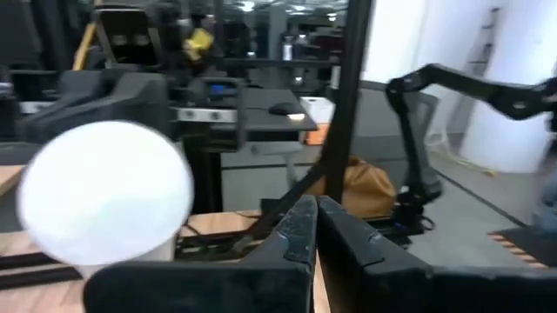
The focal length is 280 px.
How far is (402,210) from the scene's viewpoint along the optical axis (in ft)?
2.44

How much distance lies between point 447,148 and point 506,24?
1.32 m

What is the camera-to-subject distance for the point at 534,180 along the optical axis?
9.108 ft

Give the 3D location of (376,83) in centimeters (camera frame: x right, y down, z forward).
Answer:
(45.4, -36.4, 133.9)

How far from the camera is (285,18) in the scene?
11.869 ft

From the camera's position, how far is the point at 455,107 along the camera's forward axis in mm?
3231

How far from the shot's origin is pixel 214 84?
0.23m

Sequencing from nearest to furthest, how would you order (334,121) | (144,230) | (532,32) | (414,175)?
(144,230), (334,121), (414,175), (532,32)

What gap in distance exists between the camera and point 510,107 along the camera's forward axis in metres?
0.52

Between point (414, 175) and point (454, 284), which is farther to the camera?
point (414, 175)

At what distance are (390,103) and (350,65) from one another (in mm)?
253

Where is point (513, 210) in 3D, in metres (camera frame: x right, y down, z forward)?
(1.857, 0.414, 2.230)

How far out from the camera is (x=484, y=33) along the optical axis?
2.88 meters

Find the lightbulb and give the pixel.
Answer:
(105, 191)

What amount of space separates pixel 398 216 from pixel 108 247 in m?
0.78

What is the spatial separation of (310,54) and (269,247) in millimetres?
4054

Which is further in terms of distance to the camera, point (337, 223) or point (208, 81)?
point (208, 81)

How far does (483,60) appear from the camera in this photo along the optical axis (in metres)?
3.00
